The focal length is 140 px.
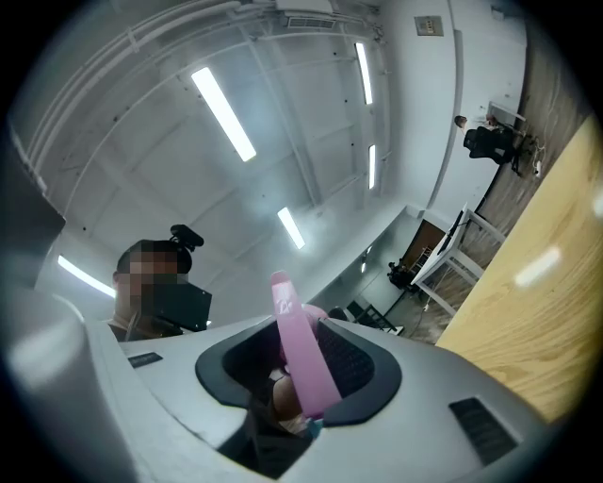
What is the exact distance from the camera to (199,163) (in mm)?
2052

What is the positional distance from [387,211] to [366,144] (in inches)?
102.68

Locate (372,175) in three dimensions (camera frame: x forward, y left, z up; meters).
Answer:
(3.597, -2.082, 1.856)

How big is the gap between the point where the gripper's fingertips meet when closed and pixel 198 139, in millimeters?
2994

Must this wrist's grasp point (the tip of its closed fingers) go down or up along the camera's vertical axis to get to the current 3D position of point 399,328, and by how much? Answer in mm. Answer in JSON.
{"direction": "down", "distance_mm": 2274}

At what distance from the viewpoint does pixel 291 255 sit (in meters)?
4.809

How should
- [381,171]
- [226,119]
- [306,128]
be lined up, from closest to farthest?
1. [226,119]
2. [306,128]
3. [381,171]

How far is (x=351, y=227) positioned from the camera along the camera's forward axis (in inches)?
195.37

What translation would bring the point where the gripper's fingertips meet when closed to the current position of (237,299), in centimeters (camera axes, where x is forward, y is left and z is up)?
(425.7, 205.4, -190.3)

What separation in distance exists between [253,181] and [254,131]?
100.7 cm

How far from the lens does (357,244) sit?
15.225 feet

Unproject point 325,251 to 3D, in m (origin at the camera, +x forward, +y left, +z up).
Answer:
(4.797, -0.886, -0.353)

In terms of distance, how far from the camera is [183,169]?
6.369 feet

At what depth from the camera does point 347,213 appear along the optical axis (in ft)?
16.595

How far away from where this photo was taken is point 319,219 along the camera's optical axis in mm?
4405

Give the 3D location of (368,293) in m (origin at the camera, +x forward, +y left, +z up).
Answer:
(6.105, -3.265, -2.486)

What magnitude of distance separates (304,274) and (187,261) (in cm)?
442.6

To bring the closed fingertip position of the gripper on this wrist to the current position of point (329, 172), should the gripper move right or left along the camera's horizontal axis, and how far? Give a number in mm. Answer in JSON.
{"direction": "right", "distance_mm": 819}

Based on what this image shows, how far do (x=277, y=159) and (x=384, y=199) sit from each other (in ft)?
14.784

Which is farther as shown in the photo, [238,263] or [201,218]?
[238,263]

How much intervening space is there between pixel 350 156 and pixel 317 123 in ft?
5.020

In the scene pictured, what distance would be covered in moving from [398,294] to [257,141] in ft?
24.739

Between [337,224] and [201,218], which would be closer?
[201,218]

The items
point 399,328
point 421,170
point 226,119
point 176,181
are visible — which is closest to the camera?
point 226,119

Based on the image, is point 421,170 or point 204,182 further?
point 421,170

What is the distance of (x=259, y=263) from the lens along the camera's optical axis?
4.376m

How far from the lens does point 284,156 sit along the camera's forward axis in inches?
112.25
